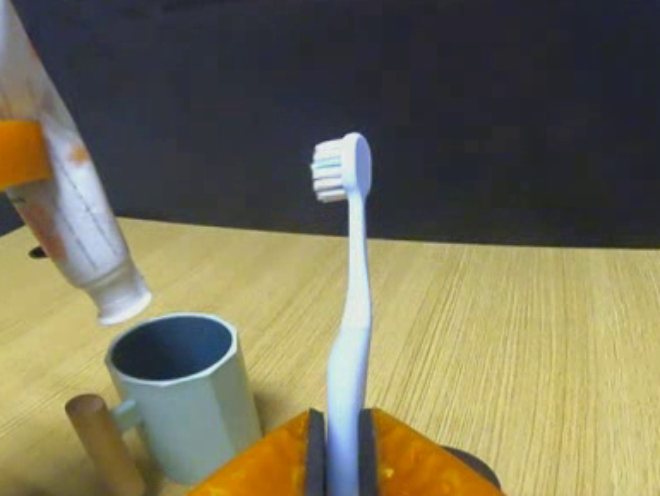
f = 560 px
Is it the case that the point at (x=396, y=205) lies farther from the camera than the point at (x=470, y=318)?
1. Yes
2. No
-> 1
What is the depth value of the point at (x=273, y=122)?
1. 11.8 inches
2. 23.8 inches
-> 2
Which object lies further away from the lens, the point at (x=587, y=338) or the point at (x=290, y=287)?
1. the point at (x=290, y=287)
2. the point at (x=587, y=338)
-> 1
Camera distance of the point at (x=515, y=57)?
1. 17.7 inches
2. 59.2 inches
3. 32.4 inches
-> 1
Distance from the point at (x=290, y=287) to the point at (x=470, y=318)?
1. 6.6 inches
2. 12.1 inches
-> 1
10 inches — is the point at (x=14, y=292) closer than that to the camera?
1. No
2. Yes
-> 1
